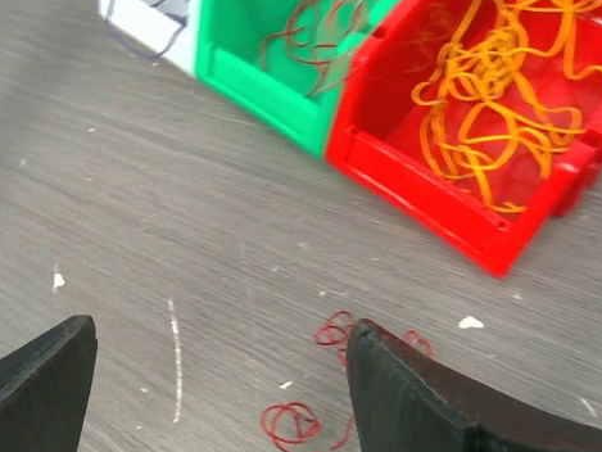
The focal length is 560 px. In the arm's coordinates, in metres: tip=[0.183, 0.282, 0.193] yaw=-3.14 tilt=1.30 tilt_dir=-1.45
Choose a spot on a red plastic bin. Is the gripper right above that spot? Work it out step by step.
Red plastic bin: at (361, 153)
Going straight down, the gripper lands at: (349, 416)
Offset right in the picture ≈ 0.027 m
Offset up in the picture ≈ 0.133 m
Picture right, in the arm's axes = (cos(yaw), sin(yaw)) = (cos(-3.14), sin(-3.14)) = (-1.000, -0.002)
Picture up, in the arm's axes = (-sin(yaw), cos(yaw)) = (0.002, -1.000)
Move = offset right × picture right + offset up × picture up = 0.027 × (-1.000, -0.002) + 0.133 × (0.002, -1.000) = (-0.027, -0.133) m
New position = tip + move = (0.183, 0.282) + (-0.027, -0.133) = (0.156, 0.149) m
Length of the move = √((-0.027)² + (-0.133)²) = 0.136 m
Lined up (within 0.02 m)? 0.136 ≥ 0.02, so no
